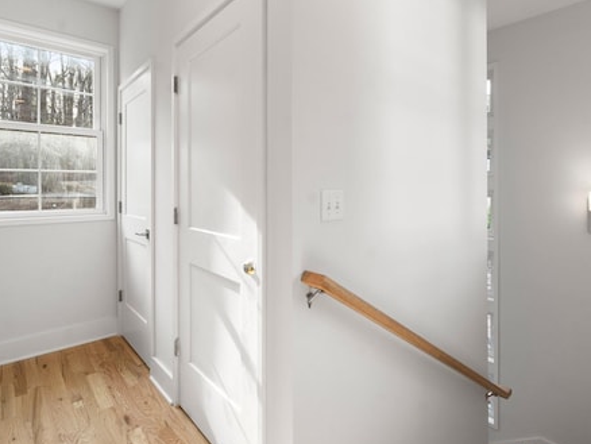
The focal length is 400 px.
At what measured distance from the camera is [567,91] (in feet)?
9.05

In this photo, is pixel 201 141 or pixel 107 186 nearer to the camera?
pixel 201 141

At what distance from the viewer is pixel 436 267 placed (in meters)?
1.94

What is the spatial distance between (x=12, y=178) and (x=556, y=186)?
4.07 m

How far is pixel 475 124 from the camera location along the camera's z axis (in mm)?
2119

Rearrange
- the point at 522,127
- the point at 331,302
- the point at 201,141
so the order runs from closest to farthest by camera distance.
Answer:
1. the point at 331,302
2. the point at 201,141
3. the point at 522,127

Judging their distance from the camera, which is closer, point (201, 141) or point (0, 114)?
point (201, 141)

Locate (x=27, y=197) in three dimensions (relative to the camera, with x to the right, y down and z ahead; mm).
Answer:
(-1998, -194, 3204)

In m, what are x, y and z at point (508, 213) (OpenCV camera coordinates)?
(1.77, -0.07, 3.16)

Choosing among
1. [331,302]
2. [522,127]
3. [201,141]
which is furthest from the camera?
[522,127]

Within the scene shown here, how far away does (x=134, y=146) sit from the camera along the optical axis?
3.10 metres

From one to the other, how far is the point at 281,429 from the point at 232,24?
1649 millimetres

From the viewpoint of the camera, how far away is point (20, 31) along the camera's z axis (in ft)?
10.0

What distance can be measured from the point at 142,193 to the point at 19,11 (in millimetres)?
1623

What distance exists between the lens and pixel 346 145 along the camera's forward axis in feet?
4.99

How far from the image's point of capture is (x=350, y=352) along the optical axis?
157 centimetres

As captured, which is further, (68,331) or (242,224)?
(68,331)

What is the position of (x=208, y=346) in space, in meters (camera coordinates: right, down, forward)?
(-0.42, 0.61, 2.07)

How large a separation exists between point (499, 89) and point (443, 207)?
6.03ft

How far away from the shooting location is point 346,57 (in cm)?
150

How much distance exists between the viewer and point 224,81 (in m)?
1.84

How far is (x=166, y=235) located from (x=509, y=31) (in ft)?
10.1

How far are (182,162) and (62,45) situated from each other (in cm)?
185
